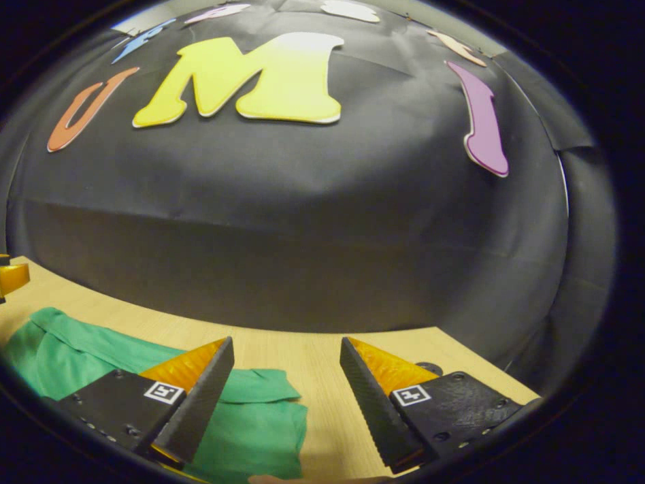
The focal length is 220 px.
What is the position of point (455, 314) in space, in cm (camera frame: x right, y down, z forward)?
(28.3, 16.5, 36.6)

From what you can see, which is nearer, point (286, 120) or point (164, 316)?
point (286, 120)

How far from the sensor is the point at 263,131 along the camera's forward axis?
0.238 meters

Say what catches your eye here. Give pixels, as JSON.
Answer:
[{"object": "shirt", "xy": [255, 431]}, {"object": "table", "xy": [323, 418]}]

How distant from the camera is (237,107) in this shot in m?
0.229

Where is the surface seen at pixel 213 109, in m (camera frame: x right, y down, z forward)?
(-0.143, -0.216, 0.224)

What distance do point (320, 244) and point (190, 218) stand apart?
6.68 inches

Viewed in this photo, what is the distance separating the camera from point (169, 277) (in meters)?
0.253

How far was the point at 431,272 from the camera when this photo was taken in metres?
0.323

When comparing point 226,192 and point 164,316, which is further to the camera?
point 164,316

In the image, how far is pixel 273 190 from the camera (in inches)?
9.68

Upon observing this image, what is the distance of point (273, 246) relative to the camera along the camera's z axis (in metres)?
0.265

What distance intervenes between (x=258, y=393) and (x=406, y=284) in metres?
0.271

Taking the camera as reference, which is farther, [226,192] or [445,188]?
[445,188]

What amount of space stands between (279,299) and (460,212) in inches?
12.65

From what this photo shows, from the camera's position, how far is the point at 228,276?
269 mm

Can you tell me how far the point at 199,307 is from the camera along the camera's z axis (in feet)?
0.914

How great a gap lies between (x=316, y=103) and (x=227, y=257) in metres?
0.269
